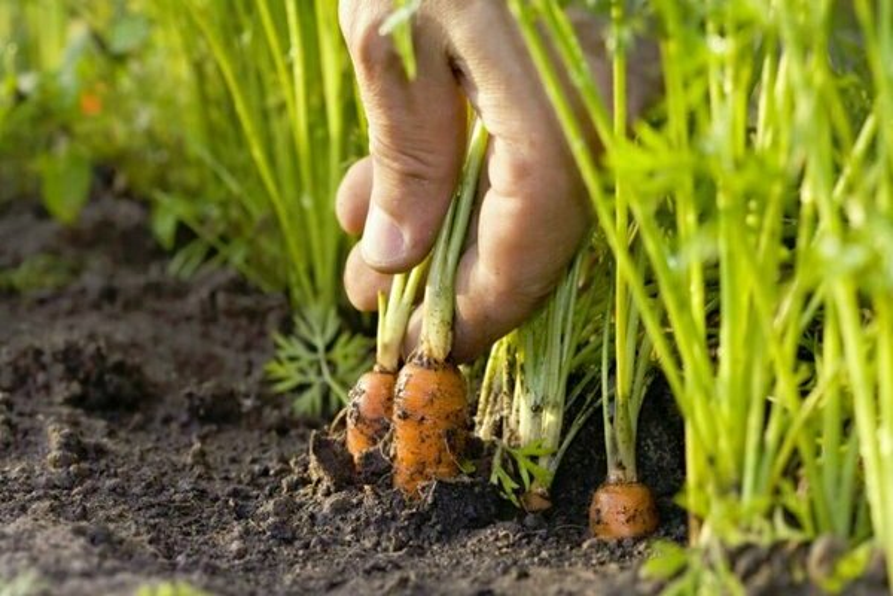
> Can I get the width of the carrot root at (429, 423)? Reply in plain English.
The breadth of the carrot root at (429, 423) is about 0.021 m.
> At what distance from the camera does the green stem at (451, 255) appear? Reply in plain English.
The distance between the camera and the green stem at (451, 255) comes out to 0.651 m.
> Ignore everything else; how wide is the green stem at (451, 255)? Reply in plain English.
The true width of the green stem at (451, 255) is 0.007 m.
